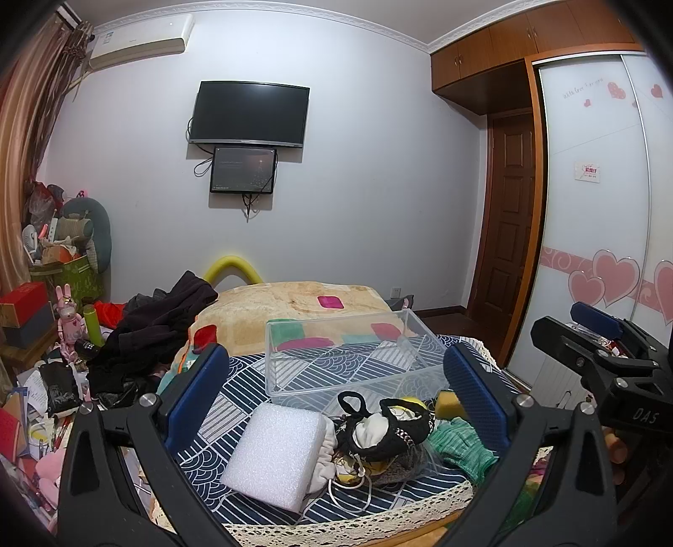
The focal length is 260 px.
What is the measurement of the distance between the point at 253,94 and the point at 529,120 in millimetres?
2187

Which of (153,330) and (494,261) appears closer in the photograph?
(153,330)

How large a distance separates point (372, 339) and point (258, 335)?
0.353m

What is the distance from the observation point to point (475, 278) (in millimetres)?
2276

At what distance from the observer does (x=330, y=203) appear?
1.733 m

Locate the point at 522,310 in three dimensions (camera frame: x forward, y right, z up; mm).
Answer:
(1185, 1049, -218)

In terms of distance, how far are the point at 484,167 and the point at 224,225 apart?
2.324 metres

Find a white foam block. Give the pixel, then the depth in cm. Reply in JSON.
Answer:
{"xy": [276, 457], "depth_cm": 19.9}

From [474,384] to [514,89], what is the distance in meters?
2.268

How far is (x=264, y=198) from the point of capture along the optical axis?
1.575m

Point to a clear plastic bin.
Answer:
[349, 358]

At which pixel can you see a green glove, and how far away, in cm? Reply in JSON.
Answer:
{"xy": [461, 446], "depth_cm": 22.8}

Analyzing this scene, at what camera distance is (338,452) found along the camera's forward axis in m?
0.229

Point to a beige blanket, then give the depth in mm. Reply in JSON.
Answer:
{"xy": [295, 303], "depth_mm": 893}

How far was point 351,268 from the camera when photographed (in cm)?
192.0

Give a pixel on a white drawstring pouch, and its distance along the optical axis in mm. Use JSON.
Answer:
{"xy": [324, 459], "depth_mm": 218}

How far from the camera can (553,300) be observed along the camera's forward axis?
1.011 metres

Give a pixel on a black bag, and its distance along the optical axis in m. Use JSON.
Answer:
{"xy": [385, 427], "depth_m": 0.217}

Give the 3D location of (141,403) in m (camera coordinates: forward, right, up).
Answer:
(0.057, -0.063, -0.043)

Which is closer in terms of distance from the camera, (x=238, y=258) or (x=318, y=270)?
(x=238, y=258)

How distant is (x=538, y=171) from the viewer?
1.011m

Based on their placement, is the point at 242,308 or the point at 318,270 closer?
the point at 242,308

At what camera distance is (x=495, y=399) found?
0.222 feet
